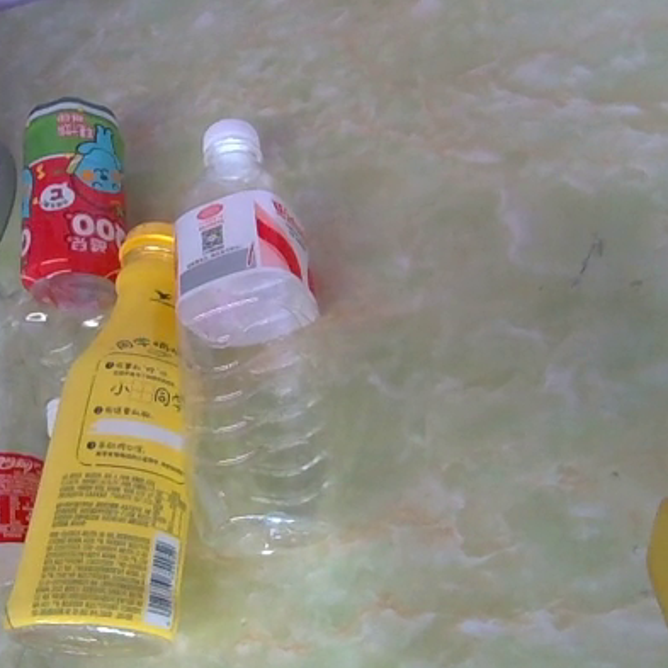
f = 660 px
If you're looking at the yellow bottle near [116, 483] in the image and want to look at the white-capped bottle near [250, 349] next, which way do you shift your gaze, left or right? -> right
Suppose a pointer is wrongly resting on the white-capped bottle near [250, 349] instead of the green-topped bottle near [68, 203]. To fix it, should it slide left or right in the picture? -> left
If detections are sorted by top-left-origin y in descending order, which comes first, the white-capped bottle near [250, 349] or the green-topped bottle near [68, 203]? -> the white-capped bottle
Compared with panning left, does panning the camera right carry more or less chance of the green-topped bottle near [68, 203] blocking the middle of the view? -> less
